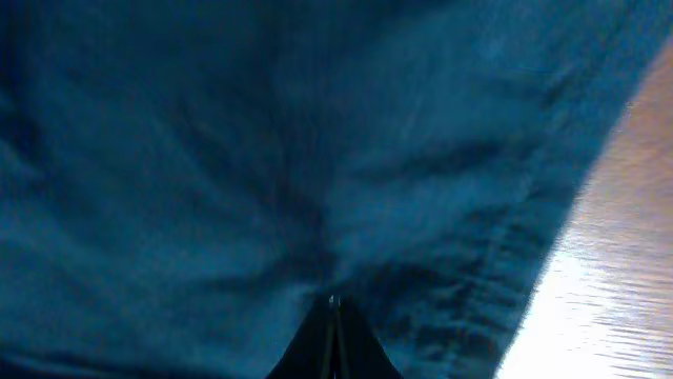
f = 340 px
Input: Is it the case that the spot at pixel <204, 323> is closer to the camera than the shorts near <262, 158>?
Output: no
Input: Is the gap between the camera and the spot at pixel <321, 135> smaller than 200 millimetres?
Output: yes
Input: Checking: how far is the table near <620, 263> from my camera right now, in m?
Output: 0.108 metres
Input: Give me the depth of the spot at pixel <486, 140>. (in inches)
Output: 4.0 inches
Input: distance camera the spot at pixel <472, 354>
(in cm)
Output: 12.1 centimetres
